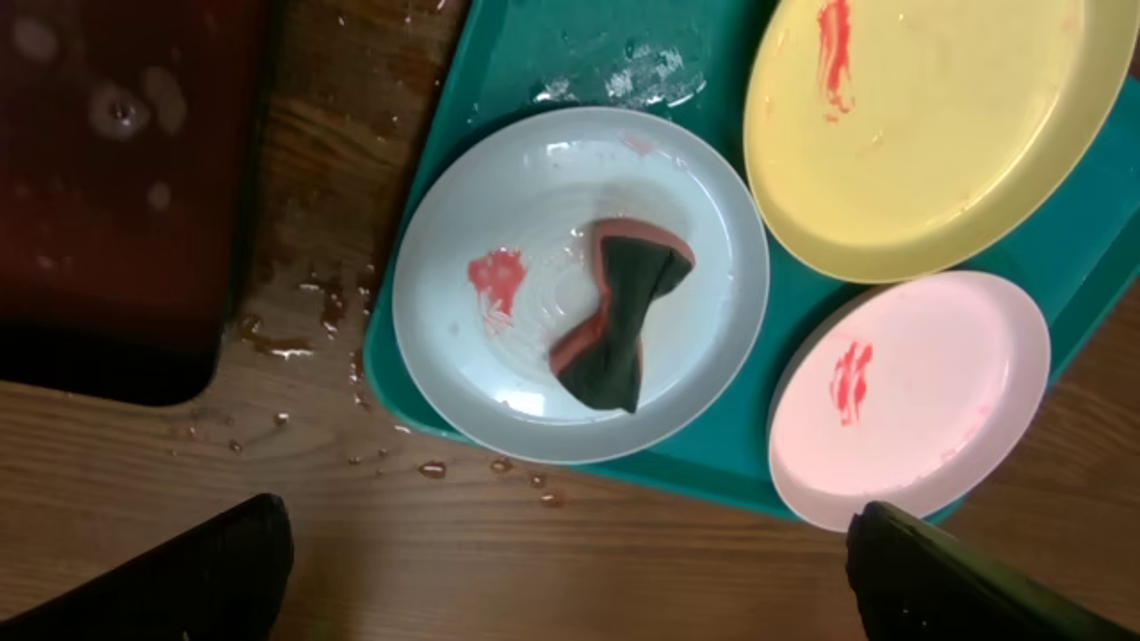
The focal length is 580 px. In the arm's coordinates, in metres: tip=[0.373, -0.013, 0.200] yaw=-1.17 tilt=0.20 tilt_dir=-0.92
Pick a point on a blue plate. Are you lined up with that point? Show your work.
Blue plate: at (517, 212)
Going straight down, the gripper lands at: (490, 229)
Error right in the picture ≈ 0.013 m
Error up in the picture ≈ 0.008 m
Picture right, in the arm's axes = (cos(yaw), sin(yaw)) = (cos(-1.17), sin(-1.17)) = (0.390, -0.921)
Picture up, in the arm's axes = (-sin(yaw), cos(yaw)) = (0.921, 0.390)
Move = error right * picture right + error up * picture up = 0.013 * (0.390, -0.921) + 0.008 * (0.921, 0.390) = (0.012, -0.009) m
New position = tip + move = (0.373, -0.013) + (0.012, -0.009) = (0.385, -0.022) m
Distance to move = sqrt(0.012^2 + (-0.009)^2) = 0.015 m
Lined up (within 0.02 m)? 0.015 < 0.02, so yes
